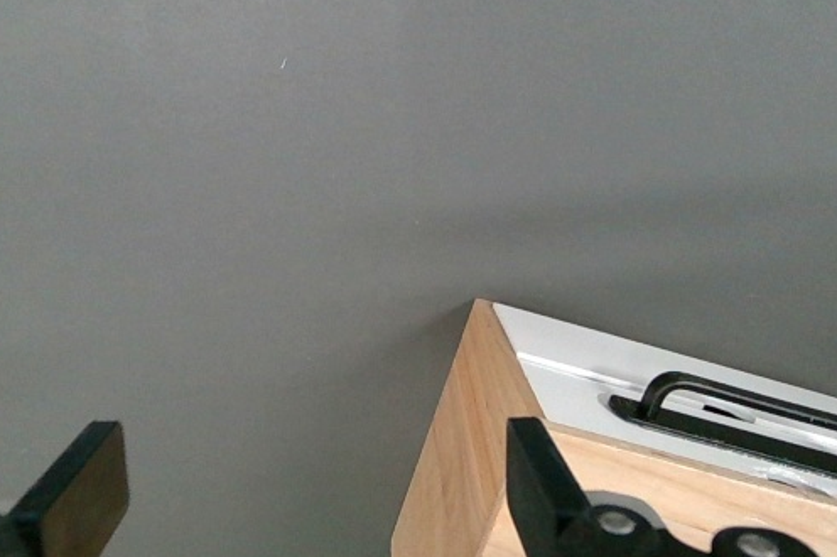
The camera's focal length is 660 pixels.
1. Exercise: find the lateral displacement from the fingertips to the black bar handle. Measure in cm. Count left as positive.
-19.1
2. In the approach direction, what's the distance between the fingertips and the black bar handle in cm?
23.8
